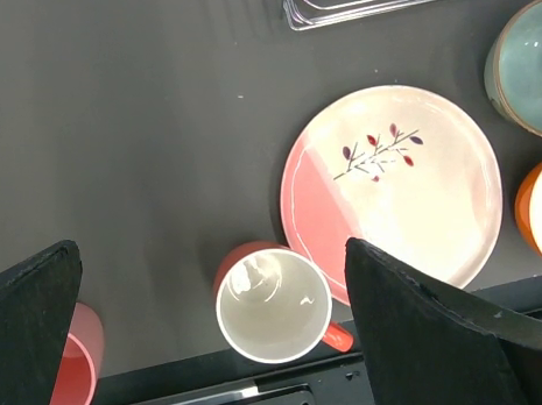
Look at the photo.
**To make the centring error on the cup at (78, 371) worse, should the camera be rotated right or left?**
right

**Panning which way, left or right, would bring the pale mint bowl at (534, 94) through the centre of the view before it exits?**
right

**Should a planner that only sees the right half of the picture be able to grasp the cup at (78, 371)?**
no

